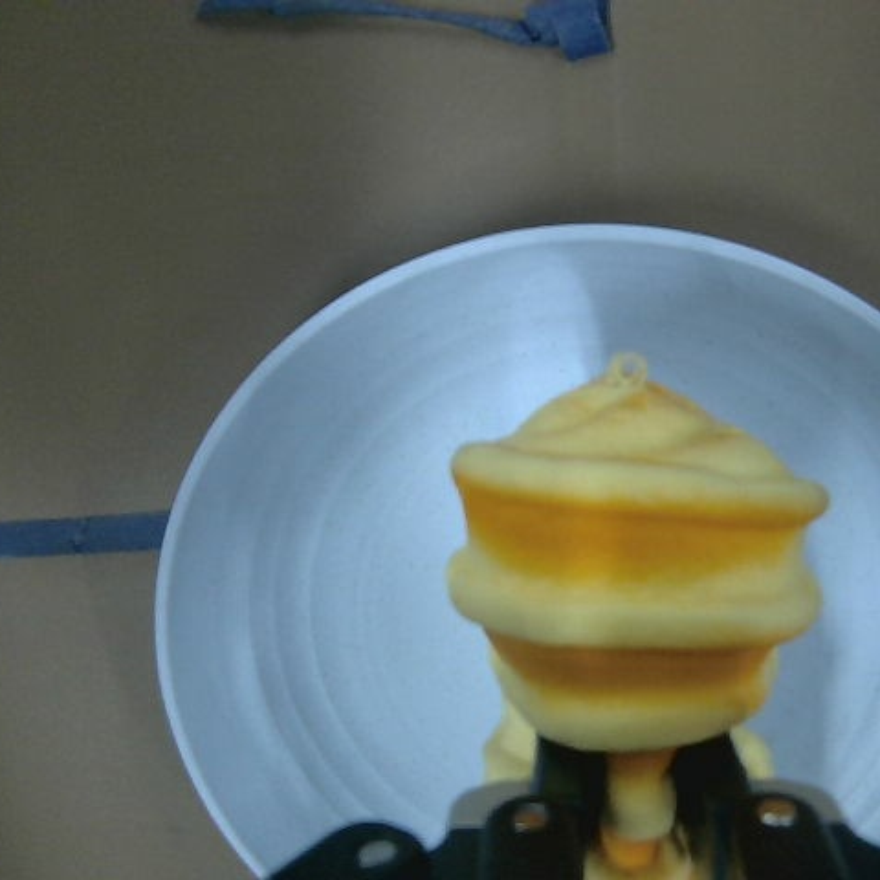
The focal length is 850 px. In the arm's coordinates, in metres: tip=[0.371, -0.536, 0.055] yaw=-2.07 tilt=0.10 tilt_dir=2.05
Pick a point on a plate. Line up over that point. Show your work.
Plate: at (329, 682)
Spot straight below the gripper: (625, 746)
Gap right in the image ≈ -0.076 m
Gap up in the image ≈ -0.015 m (as if seen from straight overhead; perspective puts the point's pixel above the landing spot)
Image right, in the arm's axes = (cos(yaw), sin(yaw)) = (cos(-2.07), sin(-2.07)) = (-0.479, -0.878)
Image up, in the arm's axes = (-sin(yaw), cos(yaw)) = (0.878, -0.479)
Move = gap right · image right + gap up · image up = -0.076 · (-0.479, -0.878) + (-0.015) · (0.878, -0.479) = (0.023, 0.074) m
Goal = tip + move = (0.371, -0.536) + (0.023, 0.074) = (0.394, -0.462) m
Length of the move = √(0.023² + 0.074²) = 0.077 m
Lined up before the move (within 0.02 m)? 0.077 ≥ 0.02, so no
